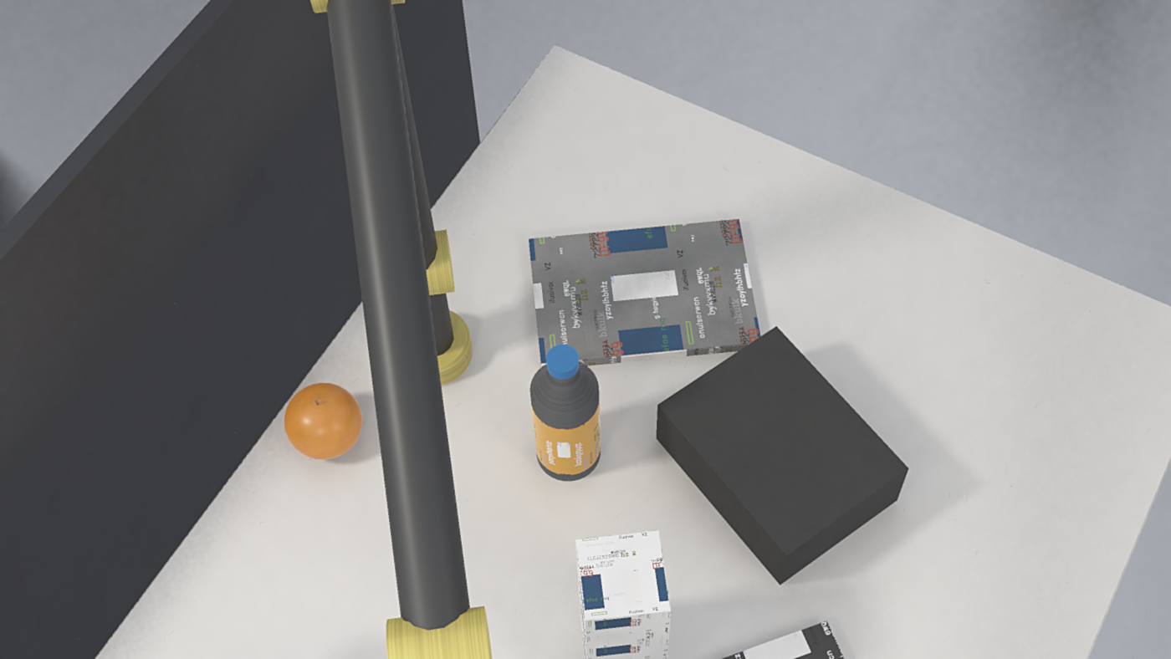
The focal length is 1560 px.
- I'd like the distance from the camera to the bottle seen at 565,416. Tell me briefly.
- The bottle seen at 565,416 sits about 1.5 m away.
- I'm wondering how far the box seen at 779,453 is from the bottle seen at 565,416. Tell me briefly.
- I get 0.2 m.
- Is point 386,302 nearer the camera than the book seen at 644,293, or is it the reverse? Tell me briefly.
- Point 386,302.
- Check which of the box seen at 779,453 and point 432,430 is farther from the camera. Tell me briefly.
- The box seen at 779,453 is farther.
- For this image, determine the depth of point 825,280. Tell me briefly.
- 1.7 m, roughly.
